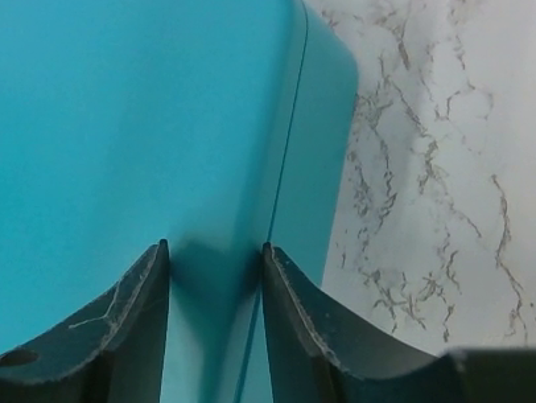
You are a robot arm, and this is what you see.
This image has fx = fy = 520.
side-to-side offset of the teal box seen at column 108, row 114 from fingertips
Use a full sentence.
The side offset from the fingertips to the teal box seen at column 108, row 114 works out to 3.6 cm to the left.
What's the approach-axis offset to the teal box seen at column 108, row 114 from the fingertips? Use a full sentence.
The teal box seen at column 108, row 114 lies ahead of the gripper tips, along the gripper axis, by 5.2 cm.
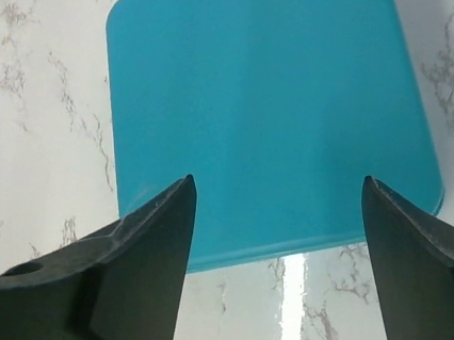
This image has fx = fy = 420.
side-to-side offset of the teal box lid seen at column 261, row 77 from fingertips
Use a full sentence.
The side offset from the fingertips to the teal box lid seen at column 261, row 77 works out to 0.9 cm to the left.
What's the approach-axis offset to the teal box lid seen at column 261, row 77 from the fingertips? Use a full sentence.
The teal box lid seen at column 261, row 77 lies ahead of the gripper tips, along the gripper axis, by 9.4 cm.
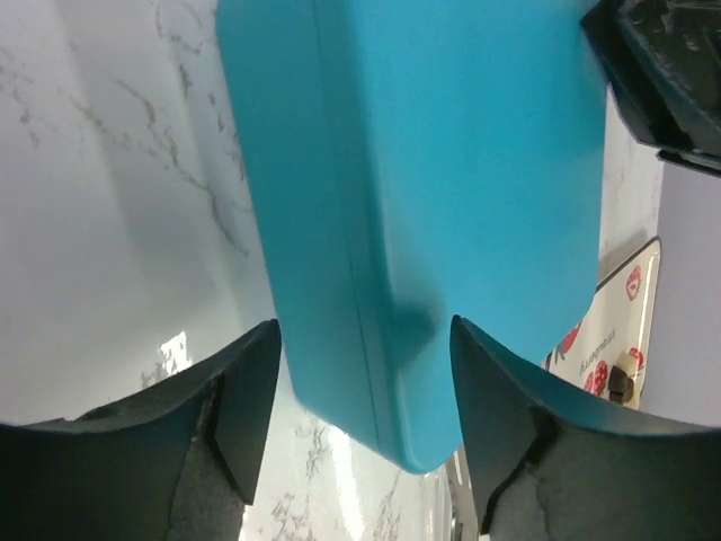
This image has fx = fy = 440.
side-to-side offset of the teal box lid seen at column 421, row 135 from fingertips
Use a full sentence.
The side offset from the fingertips to the teal box lid seen at column 421, row 135 works out to 1.8 cm to the right.
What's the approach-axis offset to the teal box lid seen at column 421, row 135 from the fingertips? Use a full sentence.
The teal box lid seen at column 421, row 135 lies ahead of the gripper tips, along the gripper axis, by 3.1 cm.
